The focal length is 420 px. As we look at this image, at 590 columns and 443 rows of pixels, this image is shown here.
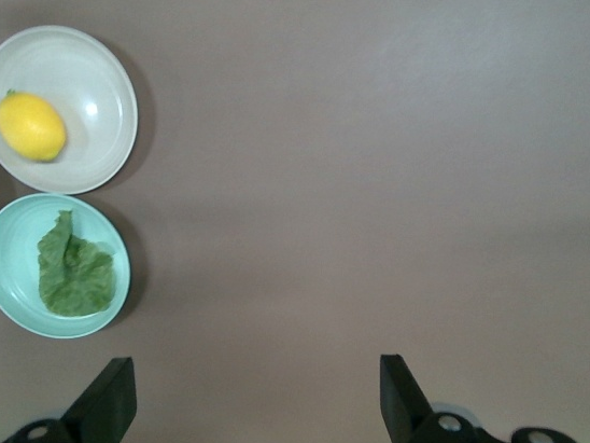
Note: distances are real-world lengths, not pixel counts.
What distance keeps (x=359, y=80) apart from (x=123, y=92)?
28.5cm

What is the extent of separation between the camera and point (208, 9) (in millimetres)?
486

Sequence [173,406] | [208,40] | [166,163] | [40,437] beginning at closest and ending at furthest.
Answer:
[40,437] → [208,40] → [166,163] → [173,406]

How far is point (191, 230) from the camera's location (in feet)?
1.81

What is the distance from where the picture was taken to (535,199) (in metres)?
0.53

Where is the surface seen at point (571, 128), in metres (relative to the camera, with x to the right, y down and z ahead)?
(0.337, -0.113, 0.508)

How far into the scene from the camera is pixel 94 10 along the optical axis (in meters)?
0.49

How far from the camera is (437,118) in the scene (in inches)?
20.04

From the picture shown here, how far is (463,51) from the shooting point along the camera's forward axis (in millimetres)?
490

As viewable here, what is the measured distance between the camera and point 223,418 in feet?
2.02

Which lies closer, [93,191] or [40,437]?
[40,437]

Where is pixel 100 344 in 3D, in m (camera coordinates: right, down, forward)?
(-0.279, 0.176, 0.594)

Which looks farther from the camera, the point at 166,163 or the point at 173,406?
the point at 173,406

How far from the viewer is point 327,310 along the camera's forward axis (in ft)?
1.88

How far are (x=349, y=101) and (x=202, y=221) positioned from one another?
24.2 centimetres

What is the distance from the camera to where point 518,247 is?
545mm

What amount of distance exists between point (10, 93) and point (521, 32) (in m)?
0.61

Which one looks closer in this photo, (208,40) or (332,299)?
(208,40)

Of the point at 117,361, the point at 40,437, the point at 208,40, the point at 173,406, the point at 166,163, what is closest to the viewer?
the point at 40,437

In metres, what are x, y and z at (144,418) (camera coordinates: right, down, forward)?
(-0.224, 0.293, 0.620)

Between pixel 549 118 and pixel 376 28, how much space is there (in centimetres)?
23.7

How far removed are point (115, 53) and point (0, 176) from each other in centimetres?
22.9

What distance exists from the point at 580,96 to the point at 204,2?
1.526 feet
